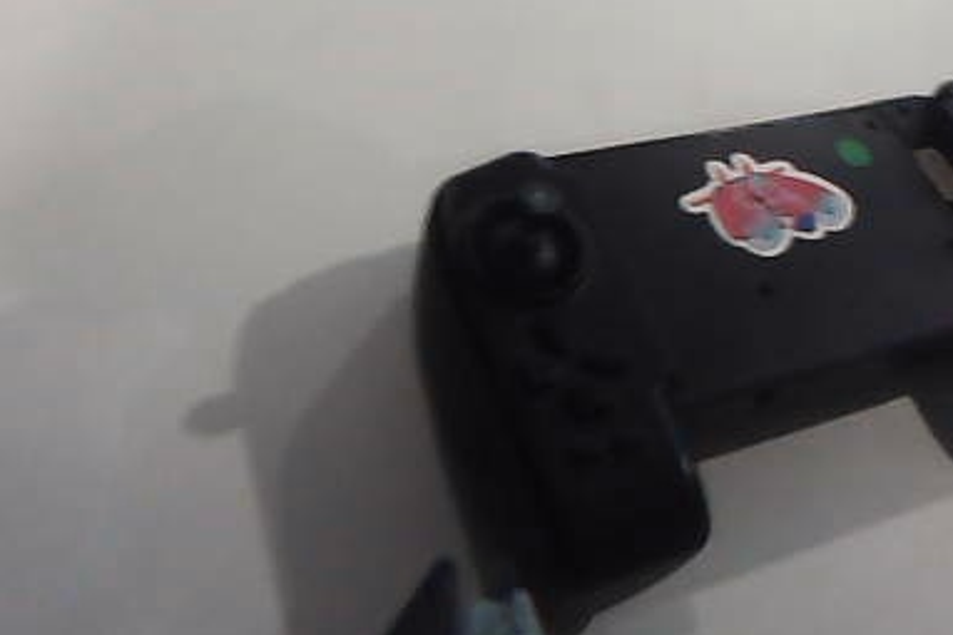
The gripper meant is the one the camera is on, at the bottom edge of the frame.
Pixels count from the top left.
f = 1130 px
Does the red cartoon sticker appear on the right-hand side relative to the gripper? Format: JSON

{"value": true}

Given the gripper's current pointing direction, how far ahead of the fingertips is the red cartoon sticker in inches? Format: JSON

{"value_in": 8.3}

